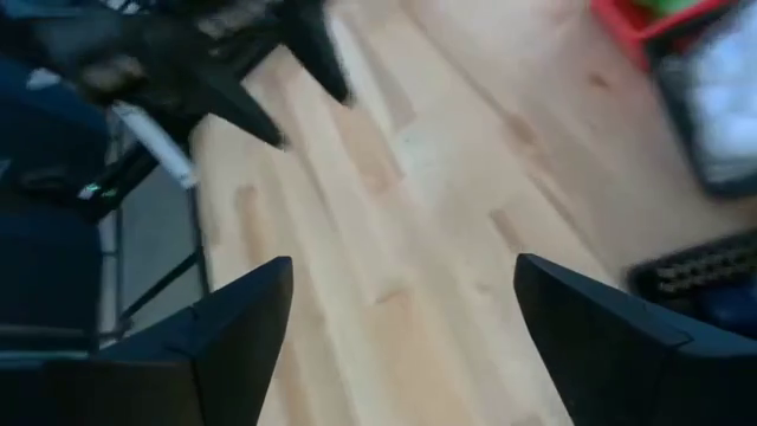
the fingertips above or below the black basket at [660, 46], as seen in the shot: below
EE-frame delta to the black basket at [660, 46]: 16.4 cm to the right / 6.7 cm up / 16.1 cm forward
